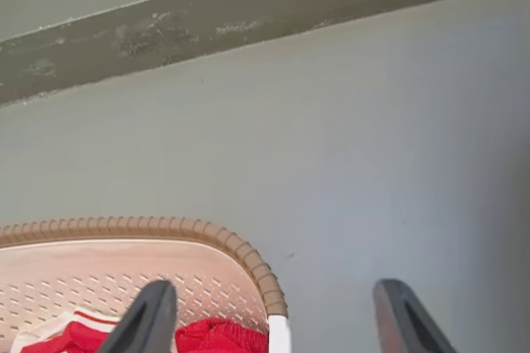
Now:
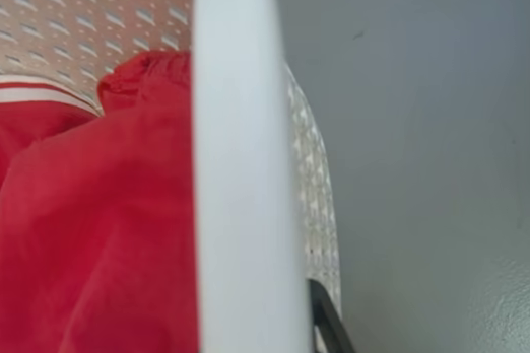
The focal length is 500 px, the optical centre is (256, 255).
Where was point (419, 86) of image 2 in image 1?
[325, 304]
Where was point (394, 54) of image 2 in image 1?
[307, 283]
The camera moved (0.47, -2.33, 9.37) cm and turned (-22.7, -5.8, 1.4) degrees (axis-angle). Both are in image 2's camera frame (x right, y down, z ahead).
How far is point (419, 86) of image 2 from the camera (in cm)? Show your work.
Same point in image 1: (325, 304)
Lens distortion: small
With the camera's turn undone = (325, 304) rotated by (22.7, 5.8, -1.4) degrees = (381, 97)
Shift in x = 381 - 419 = -38 px
Pixels from centre = 381 - 256 = 125 px
Depth = (focal length · move right - pixels from centre · move ahead) / shift = (500 · 0.47 - 125 · 9.37) / (-38) = (235 - 1171.25) / (-38) = -936.25 / (-38) = 24.6 cm
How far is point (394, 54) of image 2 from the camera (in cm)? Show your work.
Same point in image 1: (307, 283)
Lens distortion: small
With the camera's turn undone = (307, 283) rotated by (22.7, 5.8, -1.4) degrees = (362, 75)
Shift in x = 362 - 394 = -32 px
Pixels from centre = 362 - 256 = 106 px
Depth = (focal length · move right - pixels from centre · move ahead) / shift = (500 · 0.47 - 106 · 9.37) / (-32) = (235 - 993.22) / (-32) = -758.22 / (-32) = 23.7 cm
